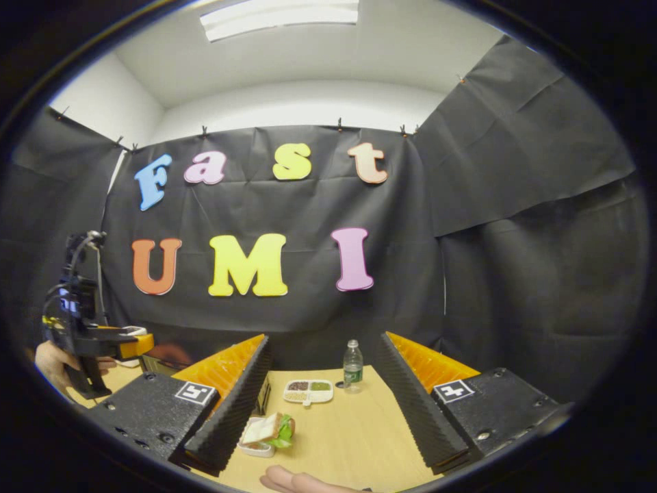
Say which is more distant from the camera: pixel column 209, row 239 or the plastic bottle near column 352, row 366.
Pixel column 209, row 239 is deeper.
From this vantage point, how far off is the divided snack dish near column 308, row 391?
64.2 cm from the camera.
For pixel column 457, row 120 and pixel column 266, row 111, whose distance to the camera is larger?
Probably pixel column 266, row 111.
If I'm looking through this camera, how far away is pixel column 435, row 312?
That's 102.1 cm.
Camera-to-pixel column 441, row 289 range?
I'd estimate 103.9 cm.
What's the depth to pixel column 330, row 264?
Estimated at 103.6 cm.
